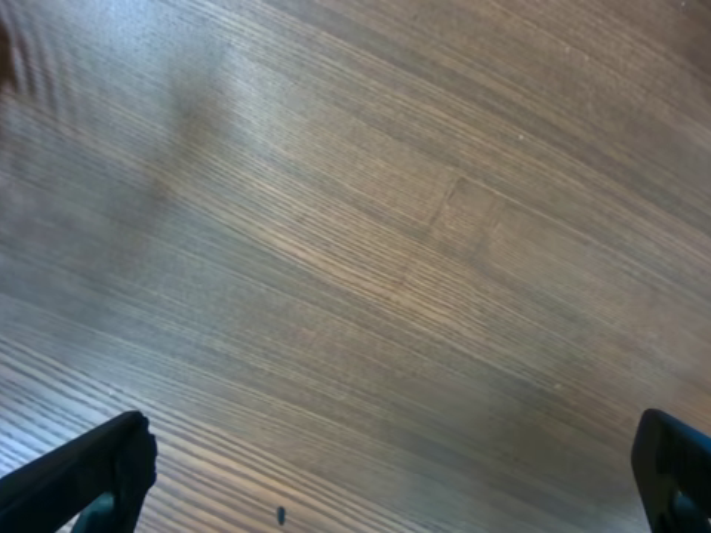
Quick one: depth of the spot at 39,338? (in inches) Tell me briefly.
12.2 inches.
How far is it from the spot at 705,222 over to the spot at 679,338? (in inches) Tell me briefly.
Around 3.4 inches.
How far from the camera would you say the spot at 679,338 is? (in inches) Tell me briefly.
Depth: 13.0 inches.
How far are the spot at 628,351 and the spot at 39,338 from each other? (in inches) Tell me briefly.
Somewhere around 15.4 inches.
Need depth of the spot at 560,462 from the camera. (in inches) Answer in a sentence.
The camera is 13.1 inches from the spot at 560,462.
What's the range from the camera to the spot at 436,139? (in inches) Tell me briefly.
12.2 inches from the camera.
